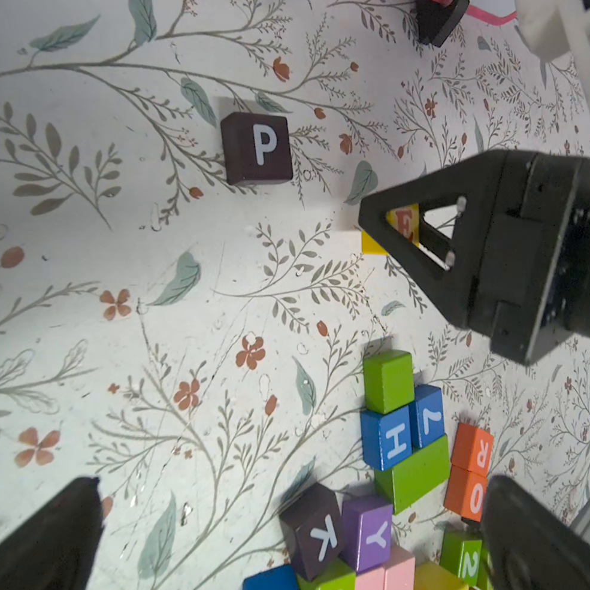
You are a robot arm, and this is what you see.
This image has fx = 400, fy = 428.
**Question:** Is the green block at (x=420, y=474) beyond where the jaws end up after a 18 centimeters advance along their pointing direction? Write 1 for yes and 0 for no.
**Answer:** 0

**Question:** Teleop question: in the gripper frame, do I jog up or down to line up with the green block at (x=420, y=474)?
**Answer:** In the gripper's own frame, the vertical direction toward the green block at (x=420, y=474) is down.

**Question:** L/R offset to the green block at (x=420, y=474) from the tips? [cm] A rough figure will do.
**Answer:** 7 centimeters to the right to line up with the green block at (x=420, y=474).

